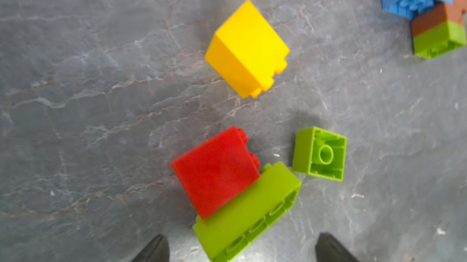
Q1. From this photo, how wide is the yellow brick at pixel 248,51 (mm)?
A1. 40 mm

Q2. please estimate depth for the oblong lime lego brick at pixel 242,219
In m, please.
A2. 0.109 m

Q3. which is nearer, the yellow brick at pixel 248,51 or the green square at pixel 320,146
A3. The yellow brick

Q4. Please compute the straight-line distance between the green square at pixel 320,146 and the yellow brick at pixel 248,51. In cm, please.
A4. 8.0 cm

